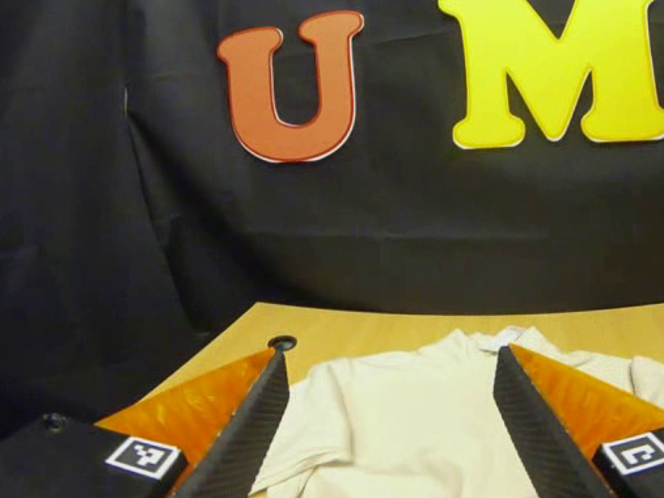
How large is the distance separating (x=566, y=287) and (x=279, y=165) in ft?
1.84

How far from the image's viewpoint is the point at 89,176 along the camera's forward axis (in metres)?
0.81

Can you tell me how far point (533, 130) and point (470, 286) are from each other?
0.31 m

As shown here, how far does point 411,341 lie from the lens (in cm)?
67.7

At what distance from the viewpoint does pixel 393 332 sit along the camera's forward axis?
0.71 metres

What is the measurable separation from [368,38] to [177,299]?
799 millimetres

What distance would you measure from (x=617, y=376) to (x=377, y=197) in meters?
0.49

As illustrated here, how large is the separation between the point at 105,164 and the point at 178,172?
18.3cm

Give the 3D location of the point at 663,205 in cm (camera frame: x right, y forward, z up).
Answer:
(51.1, 50.1, 5.6)

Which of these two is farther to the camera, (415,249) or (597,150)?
(415,249)

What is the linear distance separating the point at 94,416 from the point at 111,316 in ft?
1.11

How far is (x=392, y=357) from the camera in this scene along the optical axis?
0.63 metres

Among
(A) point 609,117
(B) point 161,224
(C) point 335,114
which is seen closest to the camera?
(A) point 609,117

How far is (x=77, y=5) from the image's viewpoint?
65.4 centimetres

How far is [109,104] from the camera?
0.80 metres

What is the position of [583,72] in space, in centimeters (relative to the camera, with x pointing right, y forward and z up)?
(35.7, 46.9, 27.9)

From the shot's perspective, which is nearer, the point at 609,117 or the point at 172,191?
the point at 609,117

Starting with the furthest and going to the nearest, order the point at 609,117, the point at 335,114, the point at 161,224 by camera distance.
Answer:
the point at 161,224, the point at 335,114, the point at 609,117

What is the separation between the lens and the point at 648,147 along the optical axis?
474 millimetres

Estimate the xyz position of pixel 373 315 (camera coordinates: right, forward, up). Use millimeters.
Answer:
(76, 783, -143)

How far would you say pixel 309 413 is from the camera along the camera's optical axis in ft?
1.71

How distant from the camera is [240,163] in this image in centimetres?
78.9

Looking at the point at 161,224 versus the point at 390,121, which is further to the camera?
the point at 161,224
